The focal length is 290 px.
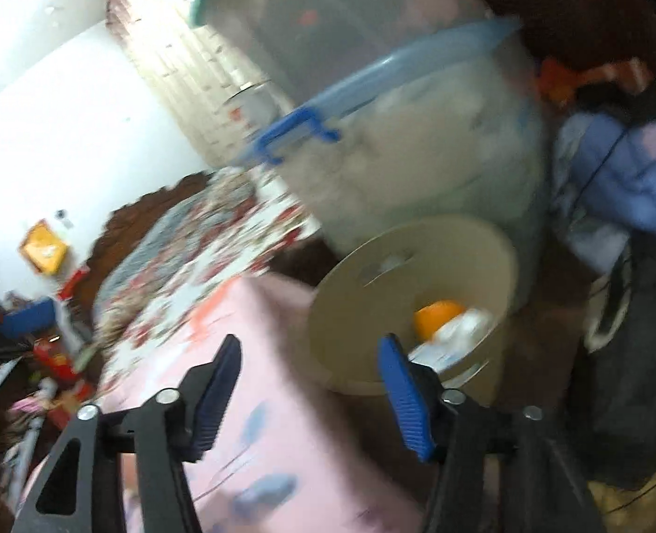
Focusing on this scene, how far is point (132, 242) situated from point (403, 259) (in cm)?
235.2

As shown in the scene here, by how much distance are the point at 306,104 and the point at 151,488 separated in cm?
33.0

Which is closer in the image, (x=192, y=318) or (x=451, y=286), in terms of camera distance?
(x=451, y=286)

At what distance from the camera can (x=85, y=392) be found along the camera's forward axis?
1.413m

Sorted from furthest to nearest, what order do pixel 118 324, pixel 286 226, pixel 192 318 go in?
pixel 118 324 → pixel 286 226 → pixel 192 318

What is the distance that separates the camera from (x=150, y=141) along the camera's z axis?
79.79 inches

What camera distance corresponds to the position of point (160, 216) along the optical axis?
2103mm

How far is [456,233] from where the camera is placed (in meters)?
0.292

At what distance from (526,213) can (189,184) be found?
2.516 m

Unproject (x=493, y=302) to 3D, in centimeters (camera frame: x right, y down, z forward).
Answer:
(15.8, 3.3, 24.1)

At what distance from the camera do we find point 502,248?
0.720ft

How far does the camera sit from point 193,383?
77 millimetres

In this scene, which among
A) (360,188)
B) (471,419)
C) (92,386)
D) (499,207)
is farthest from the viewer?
(92,386)

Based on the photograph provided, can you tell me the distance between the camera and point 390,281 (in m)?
0.371

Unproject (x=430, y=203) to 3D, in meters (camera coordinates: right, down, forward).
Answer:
(0.121, -0.074, 0.318)

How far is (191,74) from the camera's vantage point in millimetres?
1453

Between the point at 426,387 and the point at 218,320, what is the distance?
0.410m

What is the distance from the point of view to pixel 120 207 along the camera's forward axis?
76.06 inches

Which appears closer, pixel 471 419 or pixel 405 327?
pixel 471 419

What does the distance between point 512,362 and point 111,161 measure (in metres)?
2.804

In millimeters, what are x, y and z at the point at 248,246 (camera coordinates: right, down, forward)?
(-272, -70, 959)

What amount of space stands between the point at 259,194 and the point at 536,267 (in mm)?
1392

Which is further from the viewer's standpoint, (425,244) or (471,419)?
(425,244)
